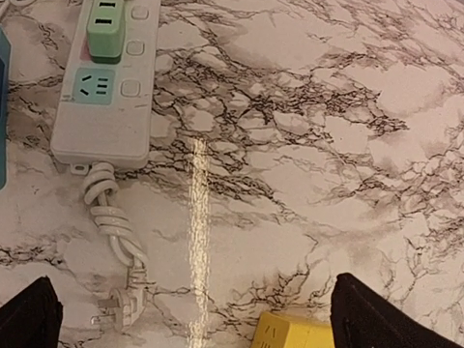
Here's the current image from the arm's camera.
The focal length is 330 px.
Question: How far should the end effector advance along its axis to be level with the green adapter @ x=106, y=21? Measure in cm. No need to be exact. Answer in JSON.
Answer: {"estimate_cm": 19}

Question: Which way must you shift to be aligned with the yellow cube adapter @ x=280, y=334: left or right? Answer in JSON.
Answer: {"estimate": "right"}

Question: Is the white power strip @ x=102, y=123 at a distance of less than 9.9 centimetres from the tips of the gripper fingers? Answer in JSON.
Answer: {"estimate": false}

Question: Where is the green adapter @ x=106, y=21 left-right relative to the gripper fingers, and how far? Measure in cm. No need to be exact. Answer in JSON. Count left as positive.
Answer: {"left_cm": 7}

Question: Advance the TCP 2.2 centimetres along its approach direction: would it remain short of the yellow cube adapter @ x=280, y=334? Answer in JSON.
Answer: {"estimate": true}

